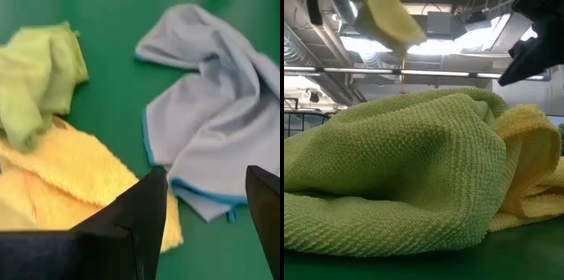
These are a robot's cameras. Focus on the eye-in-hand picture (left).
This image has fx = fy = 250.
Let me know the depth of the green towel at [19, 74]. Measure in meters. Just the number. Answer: 0.242
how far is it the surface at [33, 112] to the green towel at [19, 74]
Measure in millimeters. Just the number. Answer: 49
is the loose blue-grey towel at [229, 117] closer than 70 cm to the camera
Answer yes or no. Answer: yes
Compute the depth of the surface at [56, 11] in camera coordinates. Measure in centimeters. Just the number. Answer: 41.1
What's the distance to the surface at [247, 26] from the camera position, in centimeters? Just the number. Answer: 38.0
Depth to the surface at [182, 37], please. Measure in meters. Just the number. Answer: 0.308
